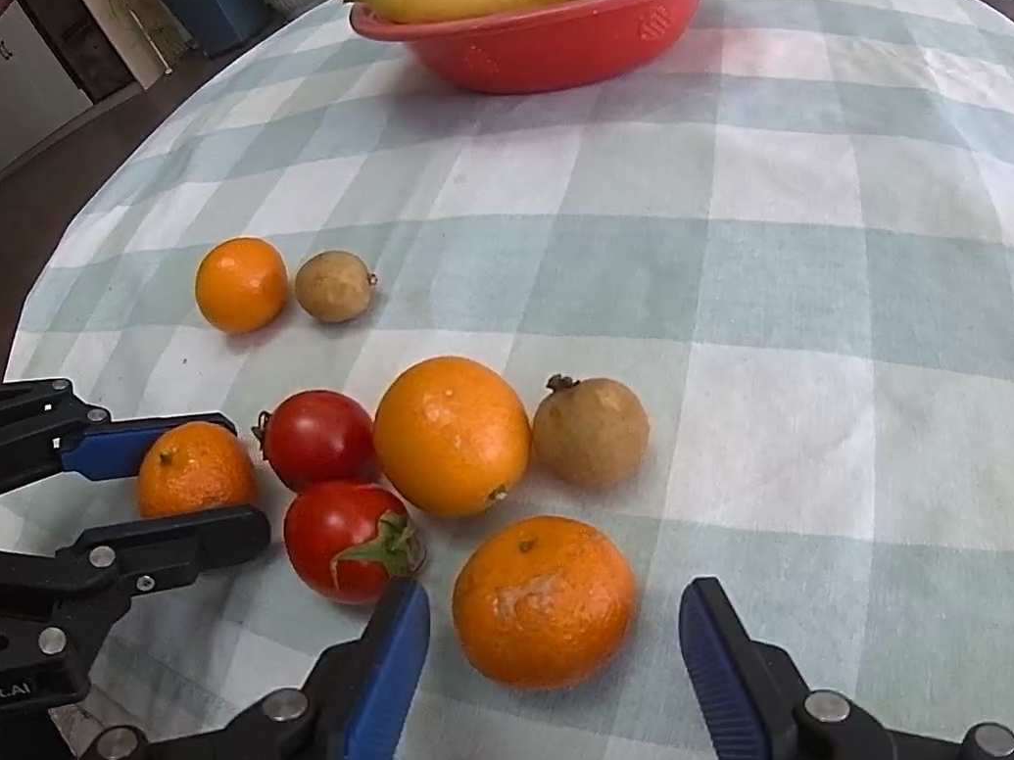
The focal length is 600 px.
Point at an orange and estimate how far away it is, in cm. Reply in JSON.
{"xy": [545, 596], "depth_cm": 10.9}
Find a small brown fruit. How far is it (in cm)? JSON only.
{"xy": [588, 428], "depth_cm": 13.3}
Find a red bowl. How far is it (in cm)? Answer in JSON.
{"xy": [588, 39], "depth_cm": 20.4}
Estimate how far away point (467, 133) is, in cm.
24.1
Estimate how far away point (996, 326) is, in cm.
14.4
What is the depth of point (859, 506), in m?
0.133
